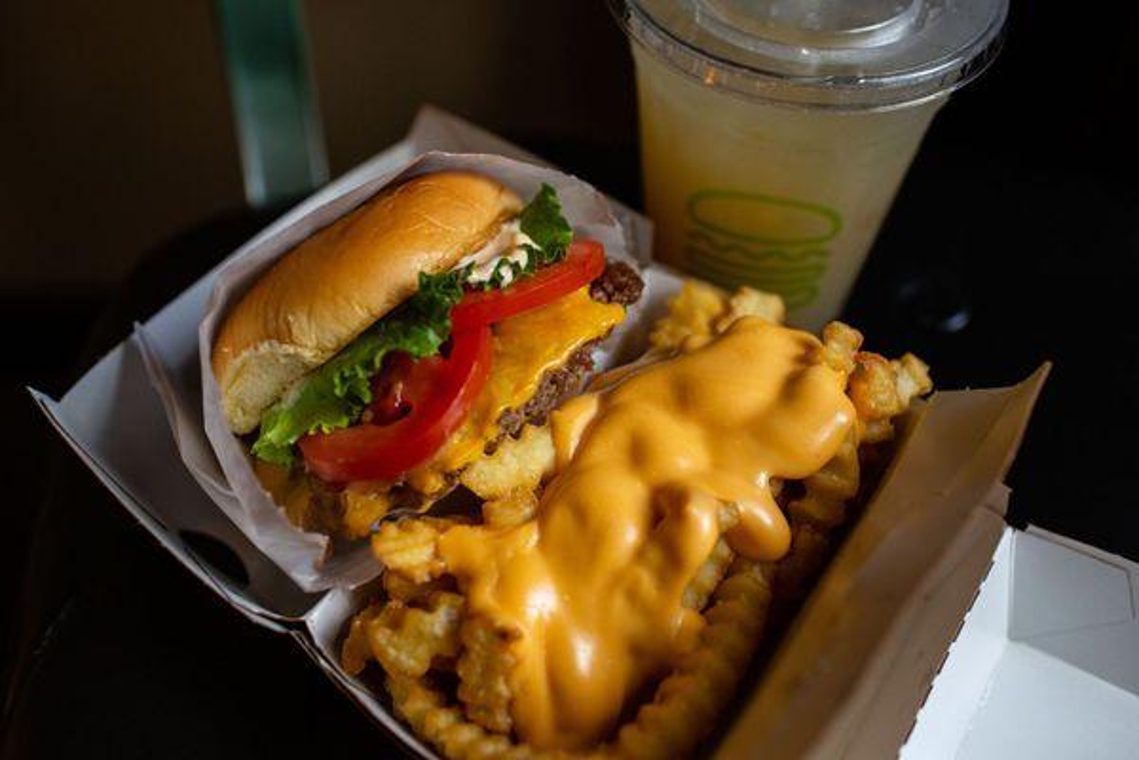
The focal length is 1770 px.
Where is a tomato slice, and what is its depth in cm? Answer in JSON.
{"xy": [414, 418], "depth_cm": 47.6}
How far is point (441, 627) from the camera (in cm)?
45.3
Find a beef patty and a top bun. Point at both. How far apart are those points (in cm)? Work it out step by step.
Beef patty: pixel (578, 361), depth ≈ 50.6 cm
Top bun: pixel (350, 282), depth ≈ 48.0 cm
Offset across the image ≈ 6.6 cm
Depth offset = 50.6 - 48.0 = 2.6 cm
Straight-line distance = √(offset across the image² + depth offset²) = √(6.6² + 2.6²) = 7.1 cm
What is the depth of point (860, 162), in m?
0.548
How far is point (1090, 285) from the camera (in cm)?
62.6
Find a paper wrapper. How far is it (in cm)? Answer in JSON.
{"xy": [247, 266], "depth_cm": 50.5}
